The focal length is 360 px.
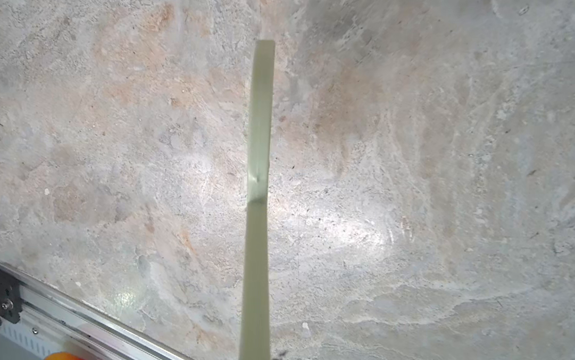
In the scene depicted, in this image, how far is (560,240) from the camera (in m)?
0.244

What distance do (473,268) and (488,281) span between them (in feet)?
0.042

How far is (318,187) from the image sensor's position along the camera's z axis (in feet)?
0.912

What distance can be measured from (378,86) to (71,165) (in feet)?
0.989

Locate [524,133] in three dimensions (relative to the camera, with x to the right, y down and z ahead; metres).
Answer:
(0.137, -0.025, 0.231)

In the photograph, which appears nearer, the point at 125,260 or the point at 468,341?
the point at 468,341

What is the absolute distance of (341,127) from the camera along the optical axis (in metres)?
0.259

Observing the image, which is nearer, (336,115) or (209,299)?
(336,115)

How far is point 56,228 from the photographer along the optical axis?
1.251 ft

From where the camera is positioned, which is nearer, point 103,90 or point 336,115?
point 336,115

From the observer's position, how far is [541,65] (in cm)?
21.8

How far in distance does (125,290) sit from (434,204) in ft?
1.051

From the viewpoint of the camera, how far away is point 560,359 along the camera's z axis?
0.269 meters

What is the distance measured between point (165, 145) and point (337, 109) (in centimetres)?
15.1

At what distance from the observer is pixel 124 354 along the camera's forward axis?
411 mm

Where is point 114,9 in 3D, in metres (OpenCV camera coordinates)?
(-0.142, -0.130, 0.277)

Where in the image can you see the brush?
(261, 168)

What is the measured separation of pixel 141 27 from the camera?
0.275 meters
